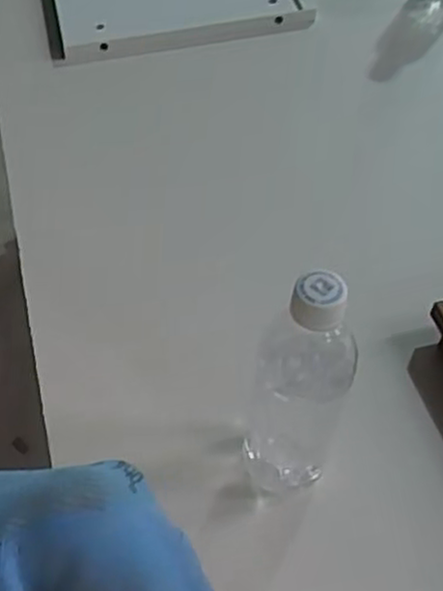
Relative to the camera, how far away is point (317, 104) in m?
0.968

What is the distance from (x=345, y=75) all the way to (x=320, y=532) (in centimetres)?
61.1

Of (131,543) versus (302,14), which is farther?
(302,14)

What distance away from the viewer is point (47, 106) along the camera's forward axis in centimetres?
98.8

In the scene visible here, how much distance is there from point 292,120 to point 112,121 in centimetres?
24.4

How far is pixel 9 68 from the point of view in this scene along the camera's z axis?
3.209 ft

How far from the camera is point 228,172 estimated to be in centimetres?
101.8

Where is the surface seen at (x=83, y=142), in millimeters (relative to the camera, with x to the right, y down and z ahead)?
(-192, -213, 1012)

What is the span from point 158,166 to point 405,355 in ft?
1.628

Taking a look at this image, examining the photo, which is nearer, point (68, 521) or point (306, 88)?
point (68, 521)

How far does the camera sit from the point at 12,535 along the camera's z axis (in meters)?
0.173

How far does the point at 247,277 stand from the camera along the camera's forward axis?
1.080 meters

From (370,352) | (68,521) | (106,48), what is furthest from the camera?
(106,48)

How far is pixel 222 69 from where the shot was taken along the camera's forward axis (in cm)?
97.8

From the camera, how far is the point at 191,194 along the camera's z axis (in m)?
1.038

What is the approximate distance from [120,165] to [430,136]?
1.366 feet

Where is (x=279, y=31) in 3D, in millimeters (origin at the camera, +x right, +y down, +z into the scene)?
(76, -351, 993)

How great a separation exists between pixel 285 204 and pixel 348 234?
10.0 cm

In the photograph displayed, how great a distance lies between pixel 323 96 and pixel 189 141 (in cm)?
18.6

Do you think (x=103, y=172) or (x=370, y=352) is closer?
(x=370, y=352)

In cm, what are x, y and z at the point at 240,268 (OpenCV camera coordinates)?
(2.7, -3.9, 107.5)

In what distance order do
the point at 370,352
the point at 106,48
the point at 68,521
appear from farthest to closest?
the point at 106,48, the point at 370,352, the point at 68,521

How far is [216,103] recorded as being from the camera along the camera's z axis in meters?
0.987
